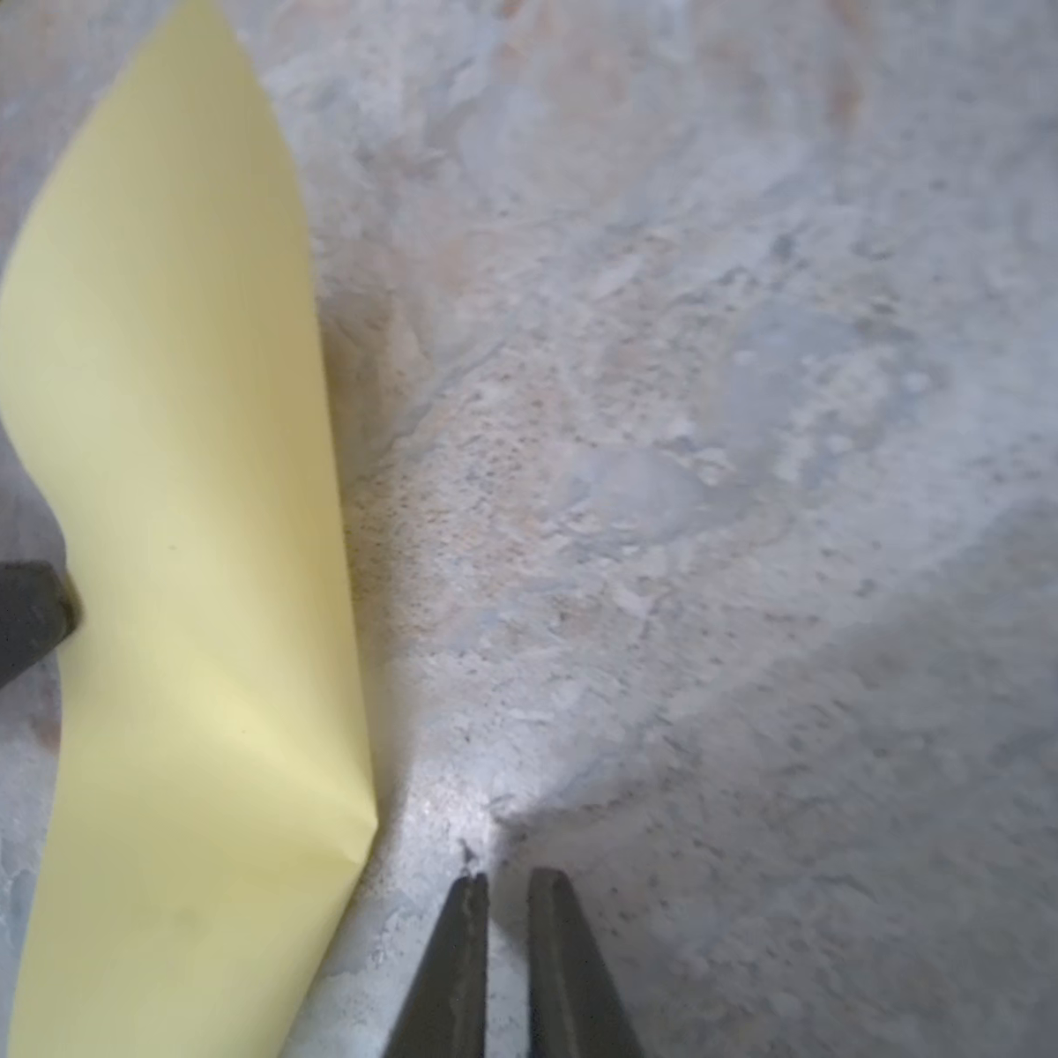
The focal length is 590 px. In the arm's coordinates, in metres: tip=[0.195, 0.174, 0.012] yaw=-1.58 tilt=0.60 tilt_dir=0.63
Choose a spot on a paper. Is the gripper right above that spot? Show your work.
Paper: at (160, 391)
Going straight down, the gripper lands at: (522, 885)
Error right in the picture ≈ -0.043 m
Error up in the picture ≈ 0.073 m
Picture right, in the arm's axes = (cos(yaw), sin(yaw)) = (cos(-1.58), sin(-1.58)) = (-0.009, -1.000)
Picture up, in the arm's axes = (-sin(yaw), cos(yaw)) = (1.000, -0.009)
Move = error right * picture right + error up * picture up = -0.043 * (-0.009, -1.000) + 0.073 * (1.000, -0.009) = (0.073, 0.042) m
New position = tip + move = (0.195, 0.174) + (0.073, 0.042) = (0.268, 0.216) m
Distance to move = sqrt(0.073^2 + 0.042^2) = 0.084 m
Lined up (within 0.02 m)? 0.084 >= 0.02, so no
